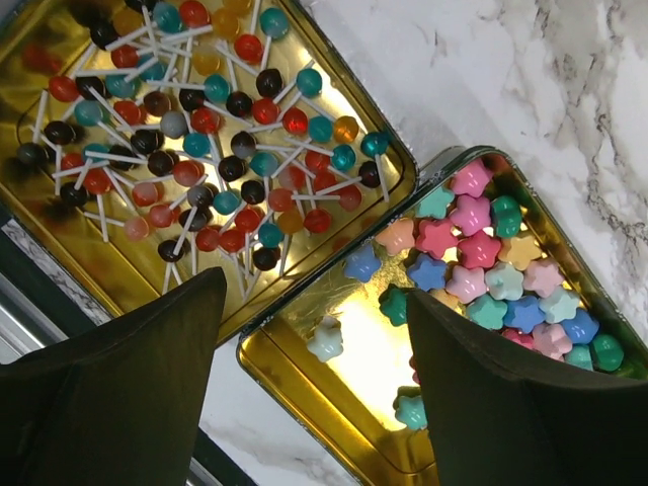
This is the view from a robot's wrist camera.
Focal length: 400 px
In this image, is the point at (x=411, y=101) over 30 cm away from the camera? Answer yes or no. no
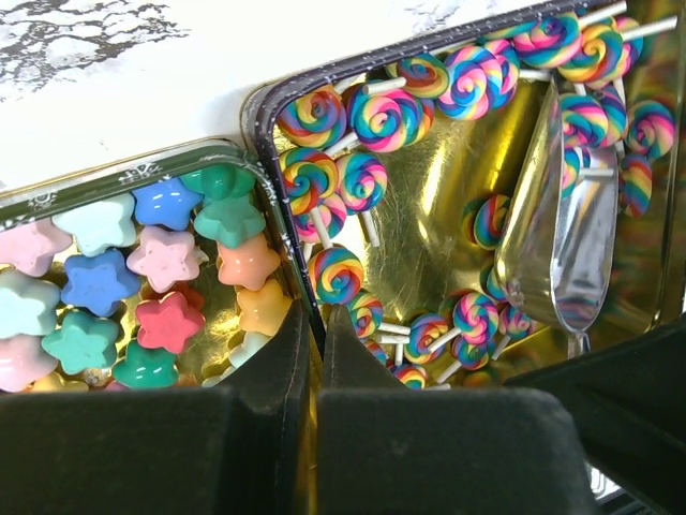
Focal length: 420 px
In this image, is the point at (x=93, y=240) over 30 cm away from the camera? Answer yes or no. no
